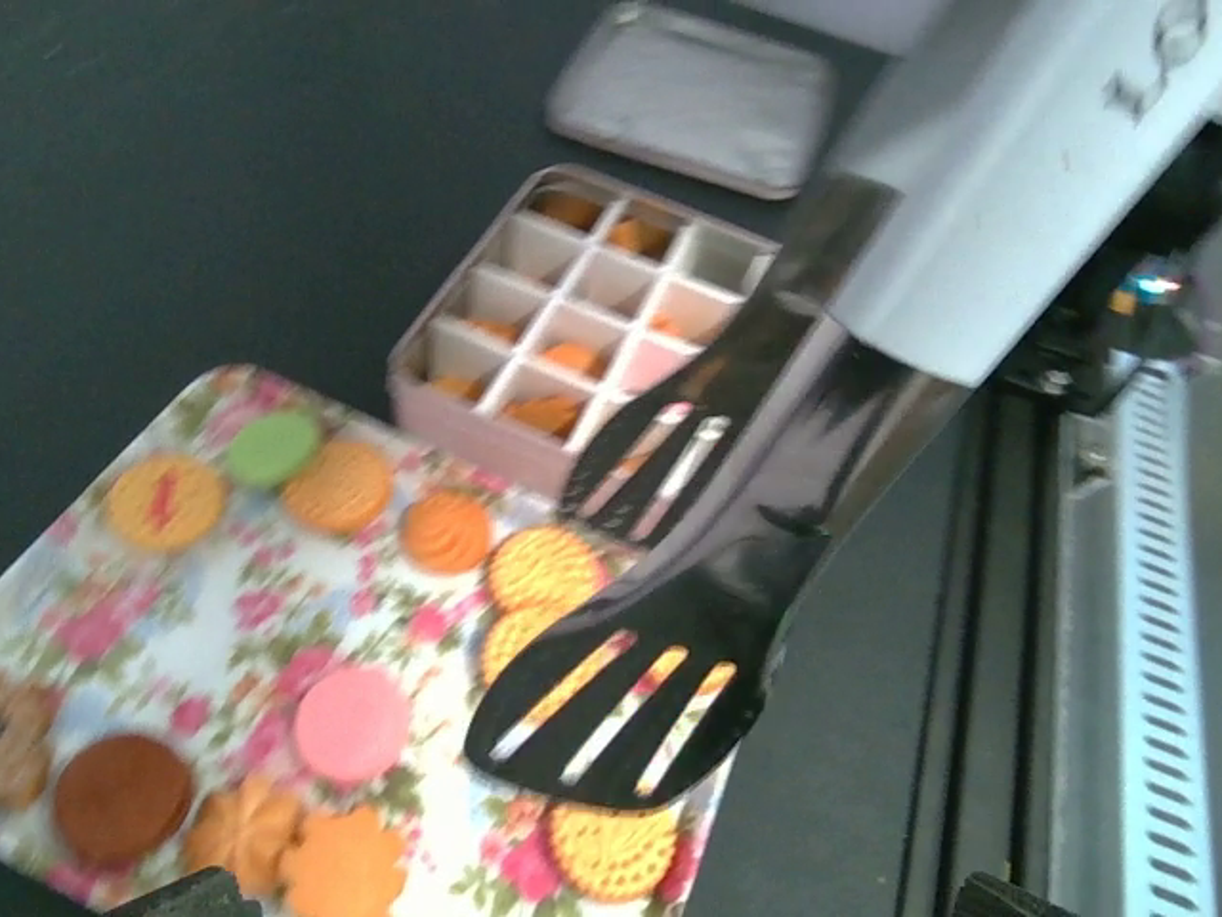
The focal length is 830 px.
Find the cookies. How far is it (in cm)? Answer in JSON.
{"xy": [354, 723], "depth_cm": 32.5}
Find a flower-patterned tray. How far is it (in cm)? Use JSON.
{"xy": [193, 660], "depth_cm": 33.5}
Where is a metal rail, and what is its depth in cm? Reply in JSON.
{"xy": [1119, 575], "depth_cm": 42.6}
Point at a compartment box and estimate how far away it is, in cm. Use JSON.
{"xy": [585, 308], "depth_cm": 41.4}
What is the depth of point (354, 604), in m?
0.358
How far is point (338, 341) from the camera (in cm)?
44.3
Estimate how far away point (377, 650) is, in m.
0.348
